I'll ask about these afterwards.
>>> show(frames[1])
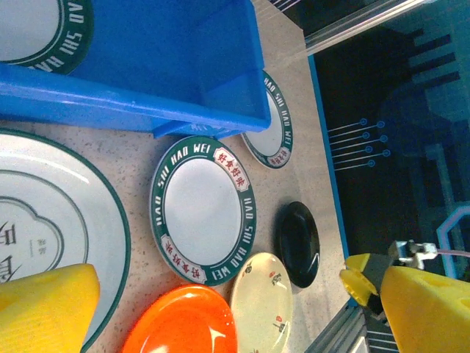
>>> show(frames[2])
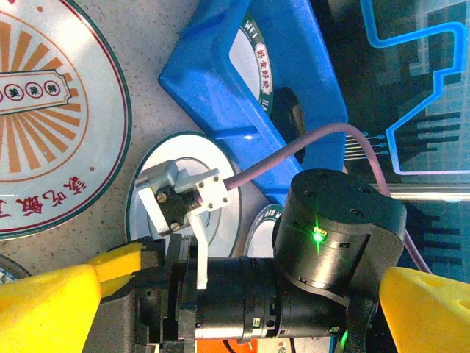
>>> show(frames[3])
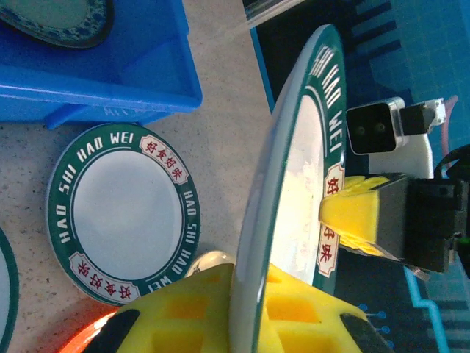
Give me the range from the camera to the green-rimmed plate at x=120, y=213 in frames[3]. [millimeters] 282mm
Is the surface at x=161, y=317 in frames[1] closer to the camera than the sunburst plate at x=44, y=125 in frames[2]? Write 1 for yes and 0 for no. 0
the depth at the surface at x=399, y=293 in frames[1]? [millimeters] 84mm
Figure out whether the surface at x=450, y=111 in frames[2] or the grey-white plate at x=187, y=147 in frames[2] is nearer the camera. the grey-white plate at x=187, y=147 in frames[2]
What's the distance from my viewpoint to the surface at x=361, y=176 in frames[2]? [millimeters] 961mm
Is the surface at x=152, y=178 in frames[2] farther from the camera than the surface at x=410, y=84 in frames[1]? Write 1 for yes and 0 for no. 0
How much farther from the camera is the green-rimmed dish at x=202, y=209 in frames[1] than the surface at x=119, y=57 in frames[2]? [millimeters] 90mm
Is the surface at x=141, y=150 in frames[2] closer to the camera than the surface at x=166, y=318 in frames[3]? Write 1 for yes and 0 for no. 0
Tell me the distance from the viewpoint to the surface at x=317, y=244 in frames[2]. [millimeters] 157mm
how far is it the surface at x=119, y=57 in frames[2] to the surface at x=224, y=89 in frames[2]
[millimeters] 103mm
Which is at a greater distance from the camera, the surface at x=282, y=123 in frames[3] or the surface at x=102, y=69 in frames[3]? the surface at x=102, y=69 in frames[3]
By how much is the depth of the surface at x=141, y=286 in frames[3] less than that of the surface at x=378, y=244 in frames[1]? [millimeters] 448mm
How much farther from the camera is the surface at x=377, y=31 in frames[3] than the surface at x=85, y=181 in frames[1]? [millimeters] 387mm
